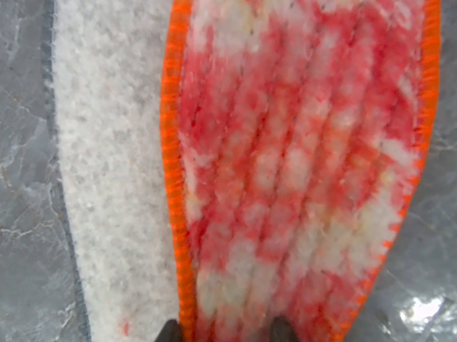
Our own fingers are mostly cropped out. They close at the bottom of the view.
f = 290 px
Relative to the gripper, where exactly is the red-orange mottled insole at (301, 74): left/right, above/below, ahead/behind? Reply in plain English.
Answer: 2.1 cm to the right, 7.4 cm up and 2.1 cm forward from the fingertips.
